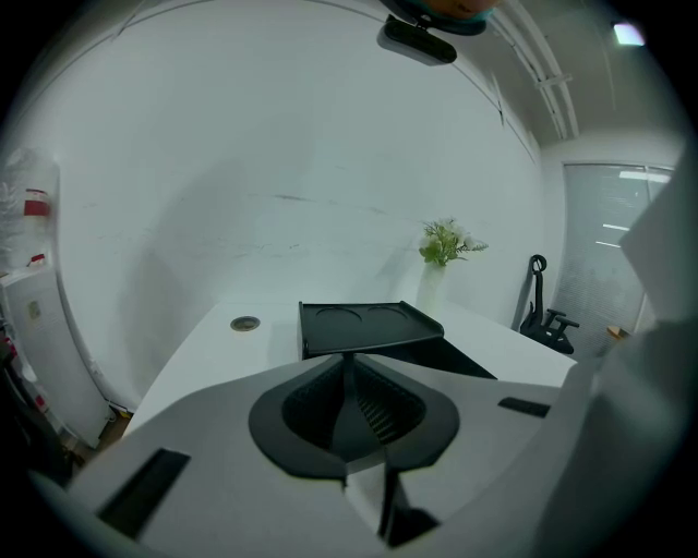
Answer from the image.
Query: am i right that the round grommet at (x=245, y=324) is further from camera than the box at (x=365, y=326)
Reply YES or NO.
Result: YES
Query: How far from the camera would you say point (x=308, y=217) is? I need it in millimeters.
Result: approximately 408 millimeters
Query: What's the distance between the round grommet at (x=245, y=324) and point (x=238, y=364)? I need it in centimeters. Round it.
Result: approximately 12 centimeters
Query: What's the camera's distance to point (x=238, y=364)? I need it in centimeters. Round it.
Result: approximately 22 centimeters
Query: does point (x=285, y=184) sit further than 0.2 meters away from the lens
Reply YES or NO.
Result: YES
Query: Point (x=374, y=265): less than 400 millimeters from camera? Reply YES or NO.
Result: NO
